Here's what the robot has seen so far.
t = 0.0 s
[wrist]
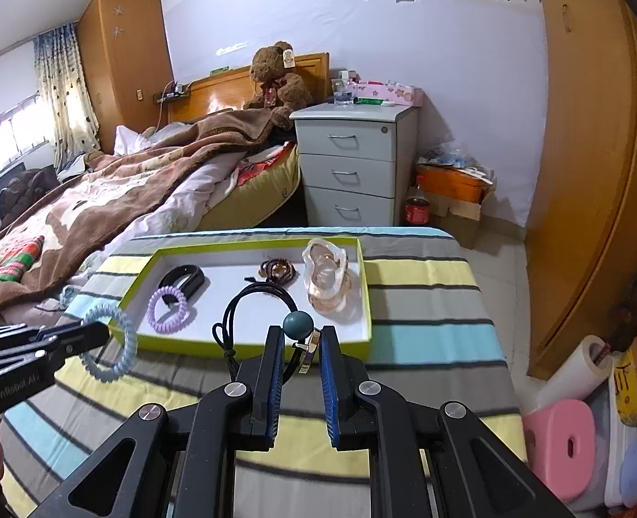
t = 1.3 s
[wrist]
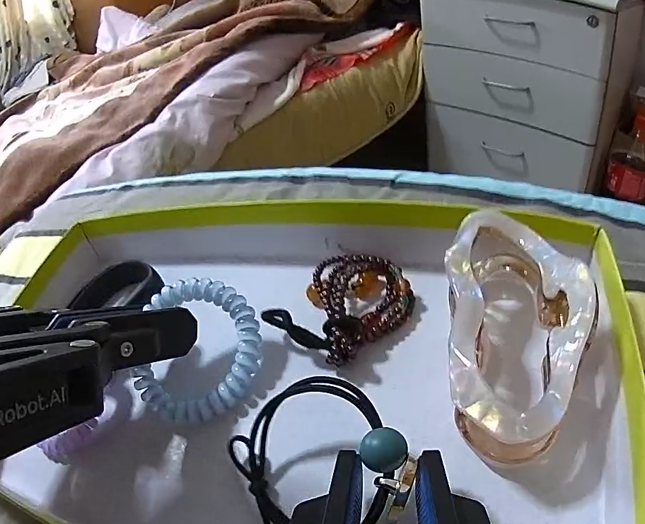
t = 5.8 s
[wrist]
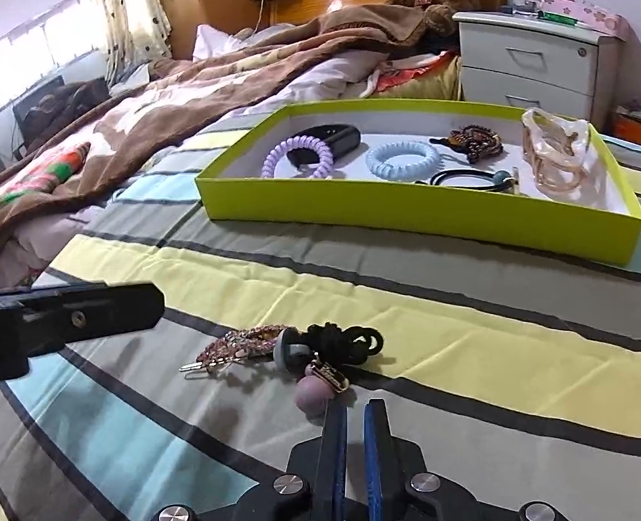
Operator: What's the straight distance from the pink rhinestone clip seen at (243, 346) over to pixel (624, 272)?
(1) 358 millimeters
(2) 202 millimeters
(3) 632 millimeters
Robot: (2) 202 millimeters
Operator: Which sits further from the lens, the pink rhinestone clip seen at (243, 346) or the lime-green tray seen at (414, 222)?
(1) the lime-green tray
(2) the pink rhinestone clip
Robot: (1) the lime-green tray
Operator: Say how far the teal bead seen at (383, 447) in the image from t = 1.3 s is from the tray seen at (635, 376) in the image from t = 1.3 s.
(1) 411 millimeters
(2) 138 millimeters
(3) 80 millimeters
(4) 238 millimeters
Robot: (3) 80 millimeters
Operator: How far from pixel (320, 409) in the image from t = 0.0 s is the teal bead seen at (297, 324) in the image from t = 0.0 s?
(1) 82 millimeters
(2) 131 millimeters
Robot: (2) 131 millimeters
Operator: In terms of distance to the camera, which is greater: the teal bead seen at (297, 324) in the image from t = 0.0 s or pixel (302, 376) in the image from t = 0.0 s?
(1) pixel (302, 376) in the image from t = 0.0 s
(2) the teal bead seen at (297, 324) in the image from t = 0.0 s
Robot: (1) pixel (302, 376) in the image from t = 0.0 s
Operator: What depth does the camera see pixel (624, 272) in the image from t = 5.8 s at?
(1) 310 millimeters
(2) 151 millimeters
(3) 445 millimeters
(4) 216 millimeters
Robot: (2) 151 millimeters
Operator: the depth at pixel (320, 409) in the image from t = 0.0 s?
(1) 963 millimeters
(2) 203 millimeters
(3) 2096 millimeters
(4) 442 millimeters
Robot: (2) 203 millimeters
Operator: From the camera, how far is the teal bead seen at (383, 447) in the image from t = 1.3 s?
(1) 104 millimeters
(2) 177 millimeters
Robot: (1) 104 millimeters
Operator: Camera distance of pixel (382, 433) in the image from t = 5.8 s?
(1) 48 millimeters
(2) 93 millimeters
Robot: (2) 93 millimeters
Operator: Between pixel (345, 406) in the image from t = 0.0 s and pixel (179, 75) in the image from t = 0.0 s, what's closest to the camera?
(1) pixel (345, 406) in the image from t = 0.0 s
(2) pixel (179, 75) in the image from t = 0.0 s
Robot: (1) pixel (345, 406) in the image from t = 0.0 s
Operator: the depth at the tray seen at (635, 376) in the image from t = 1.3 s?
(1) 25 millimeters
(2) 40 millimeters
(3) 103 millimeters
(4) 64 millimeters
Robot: (3) 103 millimeters
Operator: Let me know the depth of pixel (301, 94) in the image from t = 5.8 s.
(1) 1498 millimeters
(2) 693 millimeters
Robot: (2) 693 millimeters
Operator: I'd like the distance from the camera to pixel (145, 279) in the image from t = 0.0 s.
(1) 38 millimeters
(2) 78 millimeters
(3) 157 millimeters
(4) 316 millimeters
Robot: (4) 316 millimeters
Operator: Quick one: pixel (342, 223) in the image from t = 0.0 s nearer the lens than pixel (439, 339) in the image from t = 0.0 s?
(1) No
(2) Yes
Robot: (1) No
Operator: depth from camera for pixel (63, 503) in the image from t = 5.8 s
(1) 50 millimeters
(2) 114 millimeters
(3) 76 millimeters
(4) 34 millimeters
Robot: (2) 114 millimeters
